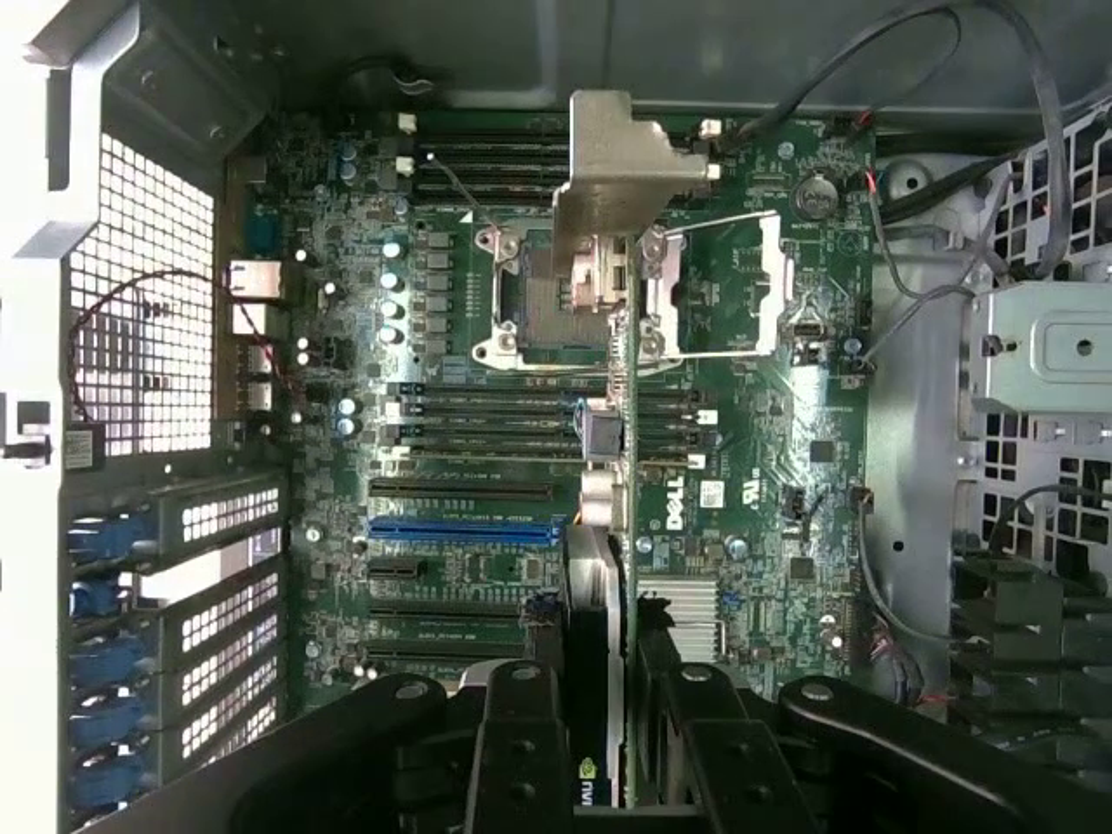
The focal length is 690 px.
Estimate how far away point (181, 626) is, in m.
0.25
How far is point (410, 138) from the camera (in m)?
0.32
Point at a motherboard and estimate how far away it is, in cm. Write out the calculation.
Pixel: (445, 355)
Edges: (284, 413), (866, 399)
Apparent size = sqrt((866 - 284)^2 + (413 - 399)^2) = 582 px
Actual size ≈ 28.8 cm
Distance from the camera = focal length * actual size / apparent size = 690 * 28.8 / 582 = 34.1 cm
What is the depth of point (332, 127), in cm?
33.8
